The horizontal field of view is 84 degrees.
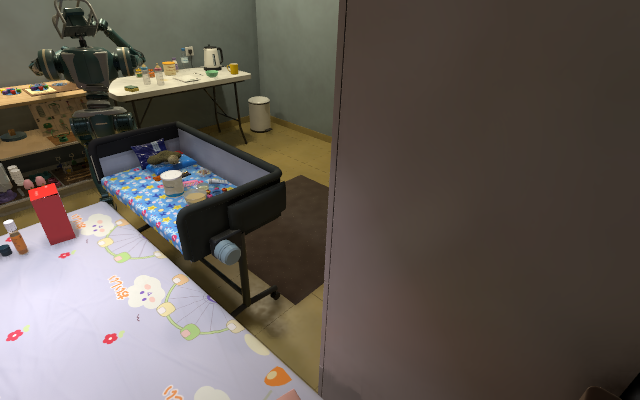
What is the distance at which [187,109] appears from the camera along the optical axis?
383.8 centimetres

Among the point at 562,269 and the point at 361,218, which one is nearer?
the point at 562,269

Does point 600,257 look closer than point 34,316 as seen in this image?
Yes

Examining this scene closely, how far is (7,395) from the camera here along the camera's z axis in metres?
1.038

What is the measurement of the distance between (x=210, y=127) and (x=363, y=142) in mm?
3755

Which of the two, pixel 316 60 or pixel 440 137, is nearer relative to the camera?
pixel 440 137

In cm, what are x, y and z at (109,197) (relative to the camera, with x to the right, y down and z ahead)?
(-154.9, -1.8, 259.8)

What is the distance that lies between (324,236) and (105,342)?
151.2cm

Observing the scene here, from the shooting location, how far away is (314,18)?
352.2 cm

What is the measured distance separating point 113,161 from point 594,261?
217.5 centimetres

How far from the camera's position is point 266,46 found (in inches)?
162.11

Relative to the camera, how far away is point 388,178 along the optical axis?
0.697m

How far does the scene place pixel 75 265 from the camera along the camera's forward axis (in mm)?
1518

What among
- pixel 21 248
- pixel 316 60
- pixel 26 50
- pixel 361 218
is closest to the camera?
pixel 361 218

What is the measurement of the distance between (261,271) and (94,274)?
911mm

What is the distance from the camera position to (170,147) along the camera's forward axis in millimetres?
2221

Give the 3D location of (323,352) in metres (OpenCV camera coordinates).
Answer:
(0.011, 0.484, 1.120)

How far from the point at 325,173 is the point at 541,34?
2901mm

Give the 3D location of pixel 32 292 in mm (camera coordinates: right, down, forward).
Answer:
(-1122, 361, 1378)

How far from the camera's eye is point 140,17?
124.99 inches

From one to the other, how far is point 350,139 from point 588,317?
498mm

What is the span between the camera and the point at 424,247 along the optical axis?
2.297 ft

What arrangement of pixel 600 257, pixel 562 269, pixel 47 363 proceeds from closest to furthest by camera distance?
pixel 600 257 → pixel 562 269 → pixel 47 363
